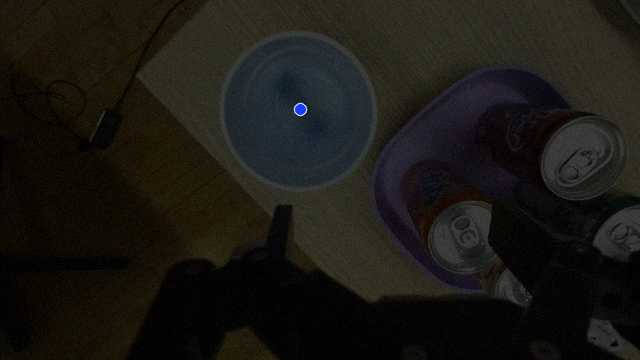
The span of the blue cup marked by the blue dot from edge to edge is 92 millimetres.
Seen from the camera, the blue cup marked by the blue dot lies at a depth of 328 millimetres.
